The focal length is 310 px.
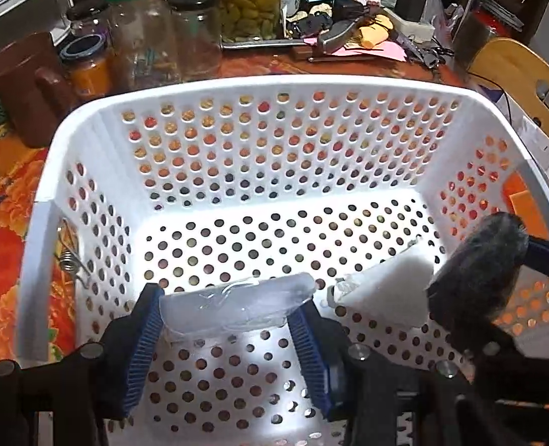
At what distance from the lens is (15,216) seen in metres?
0.228

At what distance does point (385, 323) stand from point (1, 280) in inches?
13.10

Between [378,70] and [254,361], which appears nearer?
[254,361]

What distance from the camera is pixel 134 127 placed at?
0.162 meters

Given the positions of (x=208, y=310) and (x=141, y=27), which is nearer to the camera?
(x=208, y=310)

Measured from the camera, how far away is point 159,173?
7.97 inches

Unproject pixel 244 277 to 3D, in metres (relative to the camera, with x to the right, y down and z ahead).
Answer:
(-0.021, 0.039, 0.221)

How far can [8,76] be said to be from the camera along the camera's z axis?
18.5 centimetres

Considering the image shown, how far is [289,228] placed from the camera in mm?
246

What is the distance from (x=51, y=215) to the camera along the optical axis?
11.0 centimetres

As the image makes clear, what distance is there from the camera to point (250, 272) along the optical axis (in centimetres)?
22.4

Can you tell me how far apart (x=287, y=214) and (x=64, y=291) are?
19.7 cm

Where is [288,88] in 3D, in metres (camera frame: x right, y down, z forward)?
(0.010, -0.078, 0.169)

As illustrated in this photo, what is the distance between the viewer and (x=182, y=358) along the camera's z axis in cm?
19.1

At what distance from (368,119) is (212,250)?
0.149 m

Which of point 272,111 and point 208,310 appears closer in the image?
point 208,310

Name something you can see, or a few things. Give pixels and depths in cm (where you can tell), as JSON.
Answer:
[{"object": "clear soft plastic pack", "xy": [239, 304]}, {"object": "brown jug", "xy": [32, 85], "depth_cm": 20.9}, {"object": "white perforated basket", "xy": [213, 95], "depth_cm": 16.2}, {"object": "wooden chair", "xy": [545, 110]}]

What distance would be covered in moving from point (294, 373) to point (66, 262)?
0.159m
